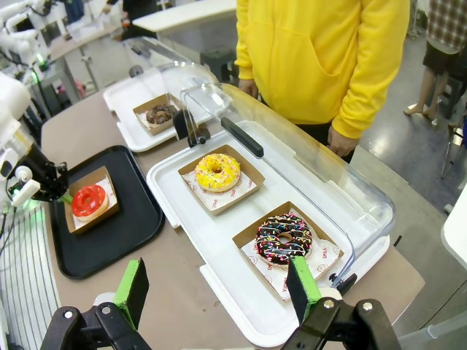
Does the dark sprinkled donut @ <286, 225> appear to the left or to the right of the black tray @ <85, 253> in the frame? Right.
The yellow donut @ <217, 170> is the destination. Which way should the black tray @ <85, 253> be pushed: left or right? Right.
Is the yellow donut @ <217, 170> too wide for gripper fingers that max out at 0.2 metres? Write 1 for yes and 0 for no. 0
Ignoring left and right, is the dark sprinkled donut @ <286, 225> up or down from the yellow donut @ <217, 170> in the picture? Down.
